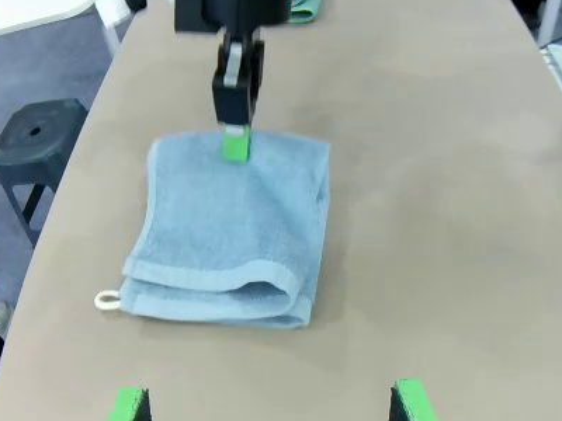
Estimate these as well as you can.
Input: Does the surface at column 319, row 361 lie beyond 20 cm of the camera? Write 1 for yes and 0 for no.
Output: 1
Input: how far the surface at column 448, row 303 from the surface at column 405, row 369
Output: Roughly 7.1 cm.
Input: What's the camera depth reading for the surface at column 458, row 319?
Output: Roughly 39.7 cm.
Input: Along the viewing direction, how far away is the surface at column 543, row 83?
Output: Roughly 58.3 cm.
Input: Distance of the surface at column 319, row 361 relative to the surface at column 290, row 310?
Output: Roughly 4.7 cm.
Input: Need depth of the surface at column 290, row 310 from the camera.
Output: Roughly 40.1 cm.
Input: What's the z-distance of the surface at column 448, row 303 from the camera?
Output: Roughly 40.6 cm.
